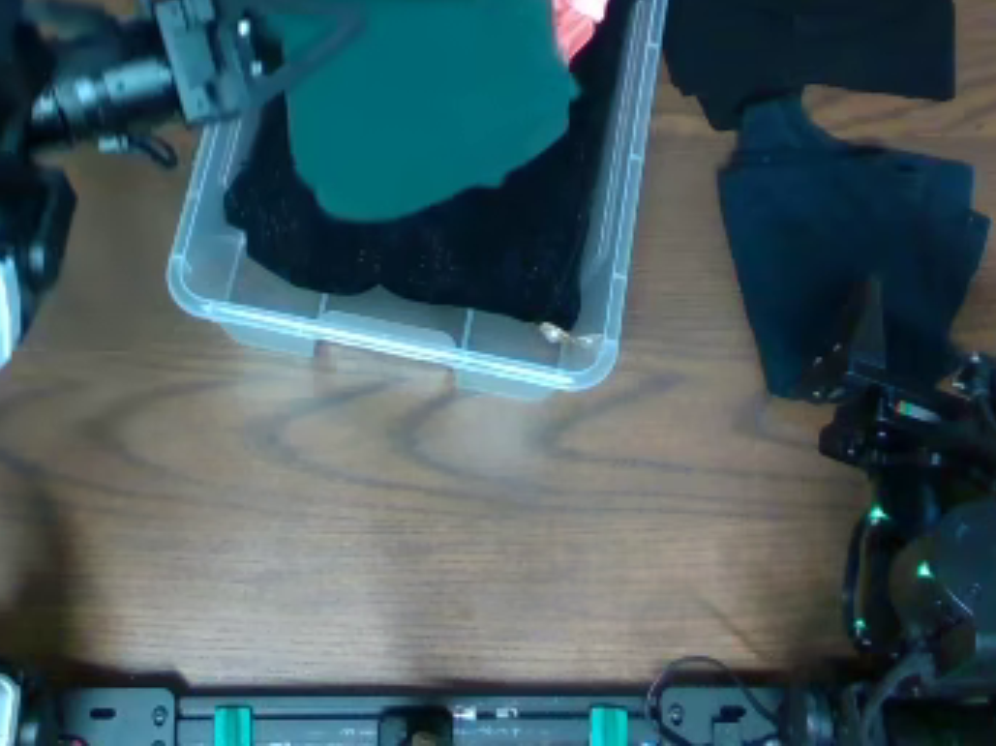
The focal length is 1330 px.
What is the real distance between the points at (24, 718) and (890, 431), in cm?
47.8
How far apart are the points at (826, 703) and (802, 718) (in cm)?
1.7
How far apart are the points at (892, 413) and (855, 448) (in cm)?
4.4
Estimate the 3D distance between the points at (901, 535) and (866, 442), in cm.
5.7
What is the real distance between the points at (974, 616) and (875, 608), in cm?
9.0
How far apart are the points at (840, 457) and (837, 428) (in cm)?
2.0
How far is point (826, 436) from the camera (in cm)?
73.2
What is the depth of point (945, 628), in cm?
60.2
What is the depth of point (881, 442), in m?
0.705
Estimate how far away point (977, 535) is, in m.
0.591
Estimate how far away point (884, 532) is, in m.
0.681
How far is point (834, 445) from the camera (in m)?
0.724
